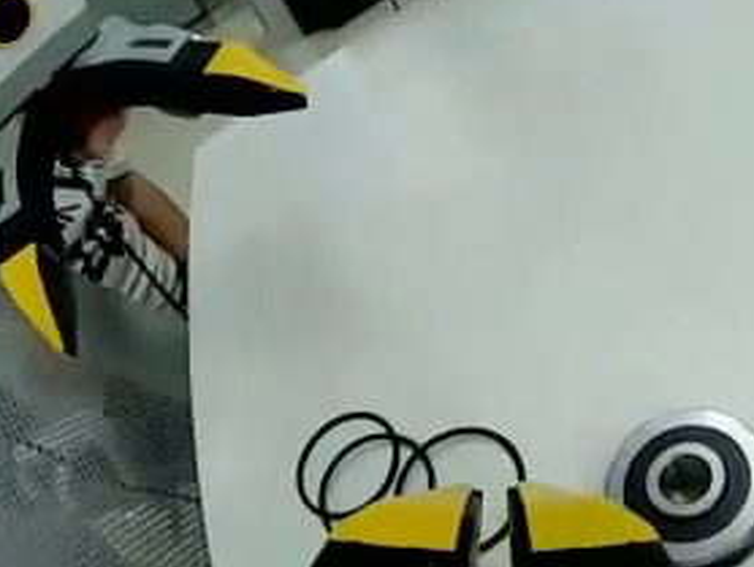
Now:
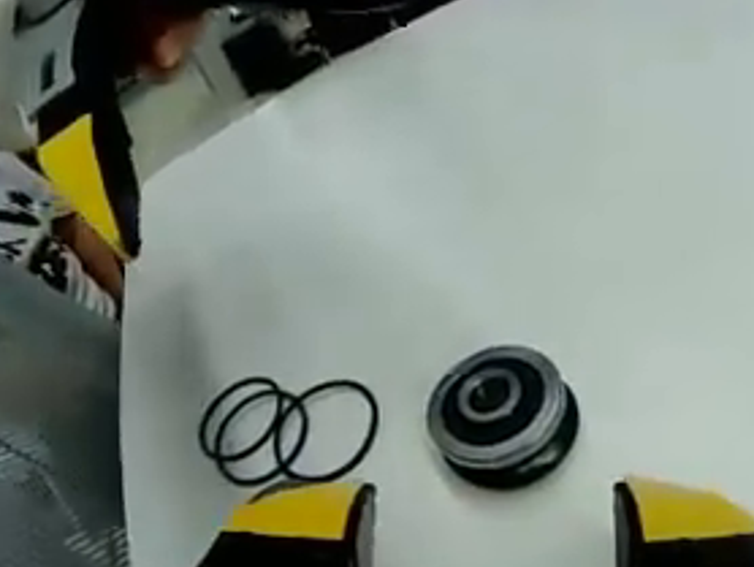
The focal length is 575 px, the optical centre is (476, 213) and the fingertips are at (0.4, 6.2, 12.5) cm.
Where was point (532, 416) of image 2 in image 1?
[739, 508]
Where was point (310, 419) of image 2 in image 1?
[436, 473]
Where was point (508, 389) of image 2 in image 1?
[709, 475]
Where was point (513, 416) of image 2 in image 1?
[718, 509]
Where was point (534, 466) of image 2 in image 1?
[736, 560]
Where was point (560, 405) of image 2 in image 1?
out of view
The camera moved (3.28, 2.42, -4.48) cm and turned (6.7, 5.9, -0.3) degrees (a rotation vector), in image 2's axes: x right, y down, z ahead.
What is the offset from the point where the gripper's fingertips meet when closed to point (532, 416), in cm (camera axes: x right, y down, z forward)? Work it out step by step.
Match in image 1: (739, 508)
Lens distortion: too large to triangulate
Estimated depth: about 15.0 cm
Right of the camera: about 1.5 cm
Down from the camera: about 5.5 cm
From the fingertips = (right, down, depth) - fingertips = (1.5, 5.5, 15.0) - (0.4, 6.2, 12.5) = (1.1, -0.7, 2.5) cm
Between the fingers? no
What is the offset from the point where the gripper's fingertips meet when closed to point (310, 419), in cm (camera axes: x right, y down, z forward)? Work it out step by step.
Match in image 1: (436, 473)
Lens distortion: noticeable, but triangulation still works here
With the camera's turn undone = (436, 473) rotated by (-6.7, -5.9, 0.3) degrees = (370, 563)
Shift in y = 563 - 419 = 144 px
Pixels from centre = 563 - 213 = 350 px
Depth = (focal length * move down - pixels from centre * move ahead) / shift = (575 * 2.42 - 350 * (-4.48)) / 144 = (1391.5 - (-1568)) / 144 = 2959.5 / 144 = 20.6 cm
Right of the camera: about -6.4 cm
Down from the camera: about 8.0 cm
From the fingertips = (right, down, depth) - fingertips = (-6.4, 8.0, 20.6) - (0.4, 6.2, 12.5) = (-6.8, 1.8, 8.1) cm
Between the fingers? no
